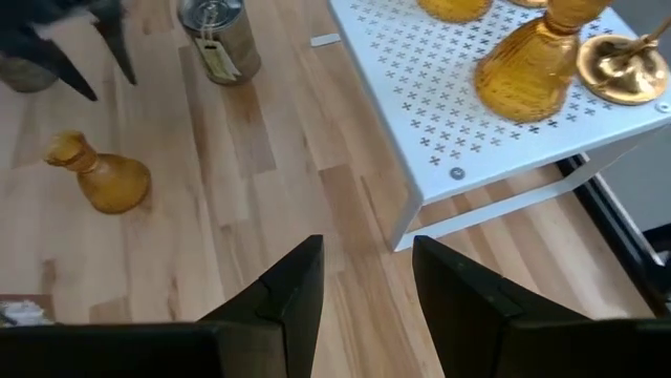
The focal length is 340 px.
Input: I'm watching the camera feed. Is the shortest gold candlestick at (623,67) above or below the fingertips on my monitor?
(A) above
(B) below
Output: (A) above
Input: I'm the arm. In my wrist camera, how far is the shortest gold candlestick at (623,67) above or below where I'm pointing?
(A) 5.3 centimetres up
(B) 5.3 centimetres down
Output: (A) 5.3 centimetres up
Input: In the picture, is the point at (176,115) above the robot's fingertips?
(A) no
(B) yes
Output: (B) yes
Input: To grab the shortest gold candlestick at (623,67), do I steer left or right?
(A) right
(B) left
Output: (A) right
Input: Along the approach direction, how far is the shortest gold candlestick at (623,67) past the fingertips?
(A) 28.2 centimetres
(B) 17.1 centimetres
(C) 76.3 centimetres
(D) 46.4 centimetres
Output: (B) 17.1 centimetres
